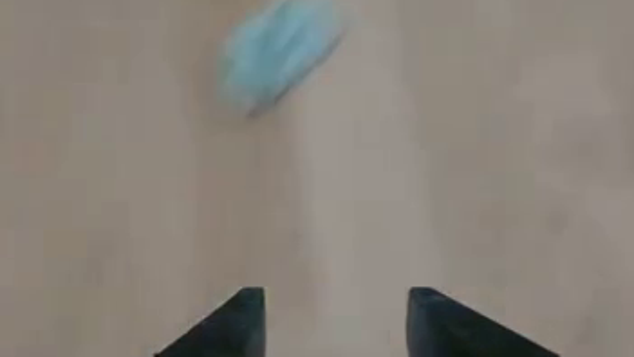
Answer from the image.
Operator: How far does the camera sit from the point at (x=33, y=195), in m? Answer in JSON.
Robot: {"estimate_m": 0.229}
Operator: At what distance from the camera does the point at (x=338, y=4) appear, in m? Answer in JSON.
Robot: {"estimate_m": 0.268}
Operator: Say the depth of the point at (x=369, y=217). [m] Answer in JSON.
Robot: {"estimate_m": 0.236}
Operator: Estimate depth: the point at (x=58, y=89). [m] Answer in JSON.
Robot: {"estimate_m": 0.246}
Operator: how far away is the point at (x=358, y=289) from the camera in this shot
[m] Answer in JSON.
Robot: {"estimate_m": 0.226}
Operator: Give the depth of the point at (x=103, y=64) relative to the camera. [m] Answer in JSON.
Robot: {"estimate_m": 0.251}
